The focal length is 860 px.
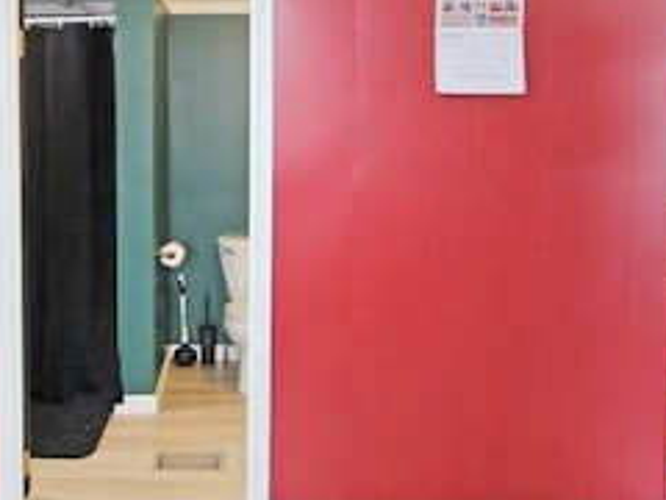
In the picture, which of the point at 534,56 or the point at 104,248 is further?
the point at 104,248

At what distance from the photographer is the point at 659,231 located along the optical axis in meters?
3.12

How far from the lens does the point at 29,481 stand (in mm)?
3239

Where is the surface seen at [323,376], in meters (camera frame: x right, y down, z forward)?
(-0.05, 0.44, 3.04)

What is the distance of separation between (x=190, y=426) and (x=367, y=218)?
159 cm

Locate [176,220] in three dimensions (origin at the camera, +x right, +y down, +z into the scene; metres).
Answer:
(-0.91, -0.17, 4.83)

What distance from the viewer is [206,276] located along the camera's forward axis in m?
4.93

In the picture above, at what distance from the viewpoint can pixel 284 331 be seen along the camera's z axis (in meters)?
3.00

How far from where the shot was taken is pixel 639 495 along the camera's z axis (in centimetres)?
322

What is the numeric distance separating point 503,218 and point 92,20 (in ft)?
7.71

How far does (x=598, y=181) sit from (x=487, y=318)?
0.60 m

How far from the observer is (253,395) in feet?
9.92

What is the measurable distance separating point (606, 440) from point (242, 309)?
1964mm

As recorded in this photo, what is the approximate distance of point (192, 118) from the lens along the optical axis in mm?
4785

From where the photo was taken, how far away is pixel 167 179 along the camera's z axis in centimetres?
478

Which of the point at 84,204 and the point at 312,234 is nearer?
the point at 312,234

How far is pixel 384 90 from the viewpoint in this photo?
2.93 m

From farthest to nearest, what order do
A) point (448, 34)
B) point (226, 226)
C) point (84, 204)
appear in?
point (226, 226) → point (84, 204) → point (448, 34)

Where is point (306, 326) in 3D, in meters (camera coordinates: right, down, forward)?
(-0.10, 0.26, 3.01)

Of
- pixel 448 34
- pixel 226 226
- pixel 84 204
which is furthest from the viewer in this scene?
pixel 226 226

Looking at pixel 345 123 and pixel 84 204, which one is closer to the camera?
pixel 345 123

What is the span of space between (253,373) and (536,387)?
0.98m

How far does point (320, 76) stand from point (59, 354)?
6.70ft
